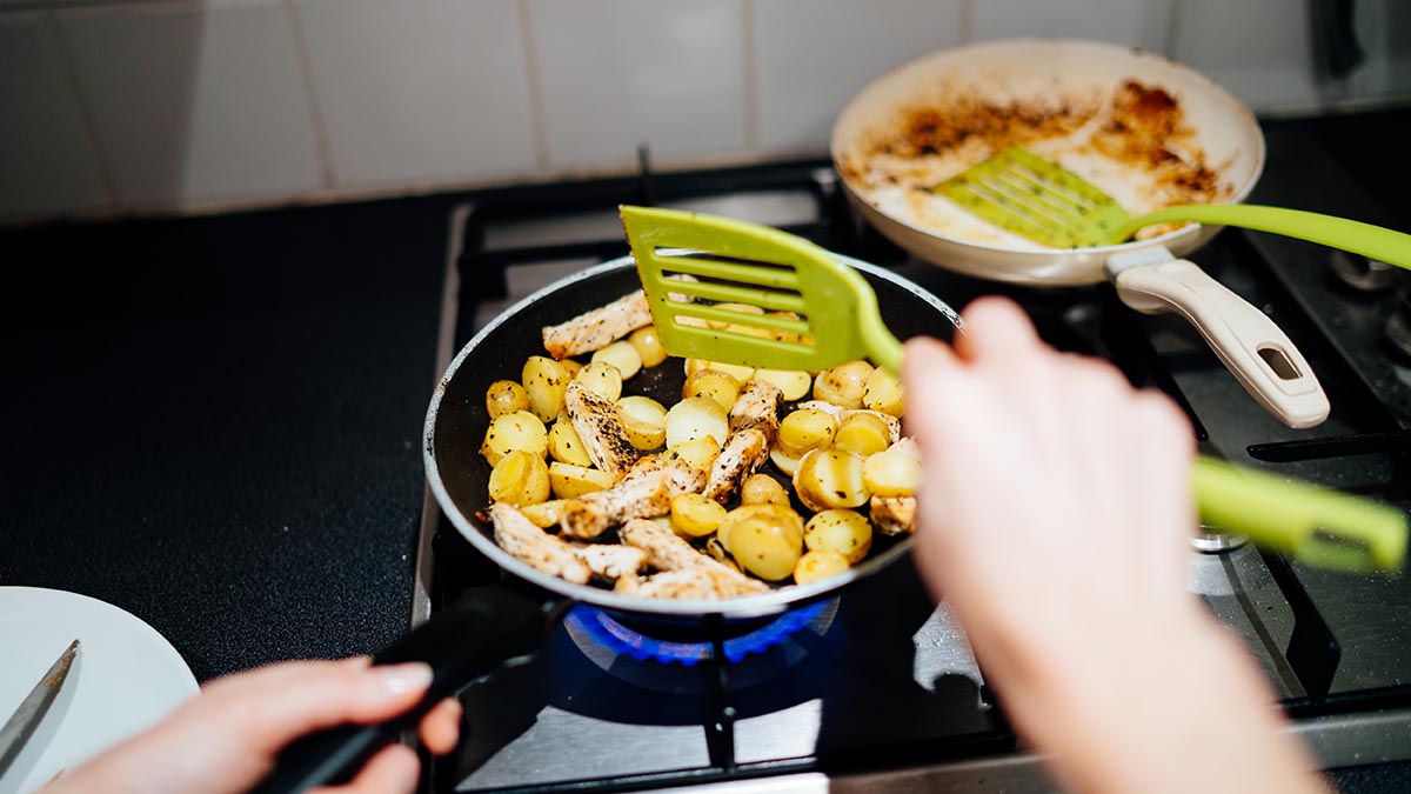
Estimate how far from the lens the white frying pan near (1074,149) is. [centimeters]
105
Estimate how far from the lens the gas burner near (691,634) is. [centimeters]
75
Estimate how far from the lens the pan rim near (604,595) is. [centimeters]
68
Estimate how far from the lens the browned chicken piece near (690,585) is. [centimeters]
71
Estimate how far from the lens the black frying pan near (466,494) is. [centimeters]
78
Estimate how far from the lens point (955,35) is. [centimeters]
111
